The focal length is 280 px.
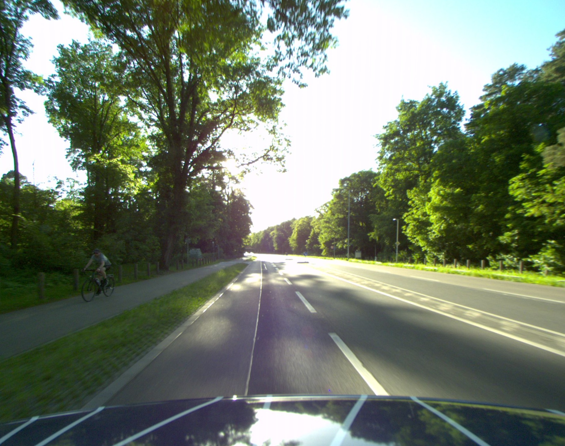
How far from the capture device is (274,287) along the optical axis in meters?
13.1

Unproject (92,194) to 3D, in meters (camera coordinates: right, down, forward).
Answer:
(-18.20, -2.69, 26.36)

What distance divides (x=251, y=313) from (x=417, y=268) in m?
19.6

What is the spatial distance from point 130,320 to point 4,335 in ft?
7.57

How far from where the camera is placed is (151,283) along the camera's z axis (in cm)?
1431

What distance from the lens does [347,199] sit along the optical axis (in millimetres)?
64633

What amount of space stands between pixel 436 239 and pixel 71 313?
28.4 metres

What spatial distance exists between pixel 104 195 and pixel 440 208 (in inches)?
1226

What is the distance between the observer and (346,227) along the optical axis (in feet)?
191

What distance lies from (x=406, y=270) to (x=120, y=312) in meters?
20.4

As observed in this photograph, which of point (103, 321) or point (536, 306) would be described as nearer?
point (103, 321)

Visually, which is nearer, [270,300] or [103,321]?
[103,321]

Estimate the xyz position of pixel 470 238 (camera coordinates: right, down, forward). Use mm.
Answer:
(17147, 1588, 26608)

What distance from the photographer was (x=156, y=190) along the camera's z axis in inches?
1201

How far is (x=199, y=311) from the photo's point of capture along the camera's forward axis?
8.02m

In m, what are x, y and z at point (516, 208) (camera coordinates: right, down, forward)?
(14.66, -0.82, 18.64)

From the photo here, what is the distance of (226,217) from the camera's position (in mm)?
60177

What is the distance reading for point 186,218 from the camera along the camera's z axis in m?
20.4

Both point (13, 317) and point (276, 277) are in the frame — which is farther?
point (276, 277)

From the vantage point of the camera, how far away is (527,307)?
26.0 ft

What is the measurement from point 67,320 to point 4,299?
3.47m

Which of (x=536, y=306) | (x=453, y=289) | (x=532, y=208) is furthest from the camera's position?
(x=532, y=208)

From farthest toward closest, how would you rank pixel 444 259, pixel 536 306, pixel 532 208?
pixel 444 259 > pixel 532 208 > pixel 536 306
